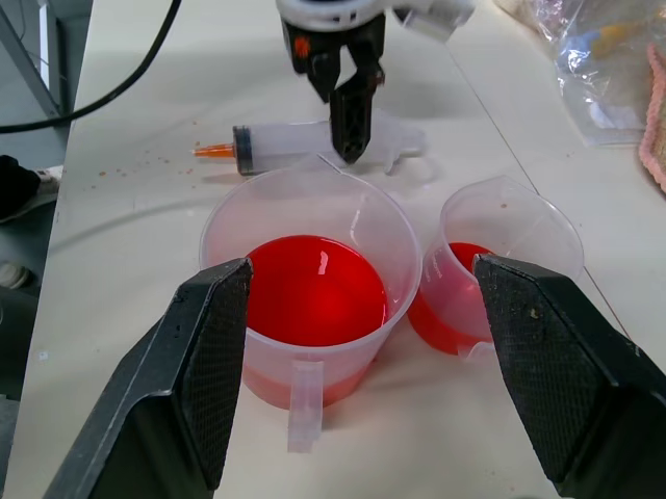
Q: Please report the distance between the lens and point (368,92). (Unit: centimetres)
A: about 25.5 cm
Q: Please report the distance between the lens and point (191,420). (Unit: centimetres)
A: about 6.1 cm
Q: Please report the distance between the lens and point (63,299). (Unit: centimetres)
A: about 25.4 cm
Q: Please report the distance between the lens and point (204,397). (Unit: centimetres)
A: about 6.6 cm
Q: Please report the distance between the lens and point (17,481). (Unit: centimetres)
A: about 20.1 cm
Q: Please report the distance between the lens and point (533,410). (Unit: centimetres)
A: about 7.5 cm
